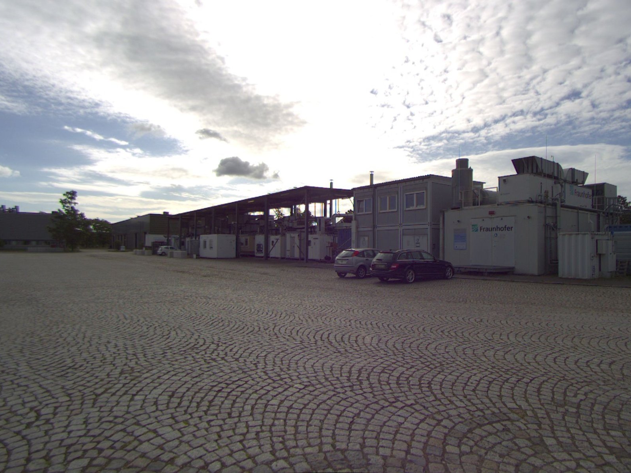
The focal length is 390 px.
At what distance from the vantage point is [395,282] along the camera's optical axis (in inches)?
631

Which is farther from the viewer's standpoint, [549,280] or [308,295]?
[549,280]

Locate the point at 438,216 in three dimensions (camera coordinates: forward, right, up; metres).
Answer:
(23.39, 7.52, 1.17)

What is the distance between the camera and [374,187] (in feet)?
91.9

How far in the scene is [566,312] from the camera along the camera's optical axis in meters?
8.45

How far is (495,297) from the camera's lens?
1183 cm

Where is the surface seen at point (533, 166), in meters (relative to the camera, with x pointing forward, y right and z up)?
(20.72, 11.93, 3.66)

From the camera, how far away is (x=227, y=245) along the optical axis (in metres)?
48.4

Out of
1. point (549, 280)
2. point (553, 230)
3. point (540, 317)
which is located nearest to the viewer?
point (540, 317)

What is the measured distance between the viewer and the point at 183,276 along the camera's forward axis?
18.5 metres

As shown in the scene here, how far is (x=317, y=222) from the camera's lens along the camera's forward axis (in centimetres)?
3857

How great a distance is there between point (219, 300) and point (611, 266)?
19214 millimetres

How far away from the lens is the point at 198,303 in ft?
29.3

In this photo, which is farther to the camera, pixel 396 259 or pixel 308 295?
pixel 396 259

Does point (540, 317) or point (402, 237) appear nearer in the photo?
point (540, 317)

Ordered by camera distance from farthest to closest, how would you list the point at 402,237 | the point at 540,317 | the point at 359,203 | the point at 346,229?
1. the point at 346,229
2. the point at 359,203
3. the point at 402,237
4. the point at 540,317

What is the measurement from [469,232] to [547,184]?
4839 mm

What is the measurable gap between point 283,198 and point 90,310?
143 feet

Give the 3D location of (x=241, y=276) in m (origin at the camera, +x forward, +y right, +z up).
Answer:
(18.92, -3.55, -1.87)

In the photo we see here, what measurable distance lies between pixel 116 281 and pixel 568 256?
1950 centimetres

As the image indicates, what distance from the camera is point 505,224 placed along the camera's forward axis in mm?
19974

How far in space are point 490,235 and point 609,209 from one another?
387 inches

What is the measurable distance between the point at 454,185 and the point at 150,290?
701 inches
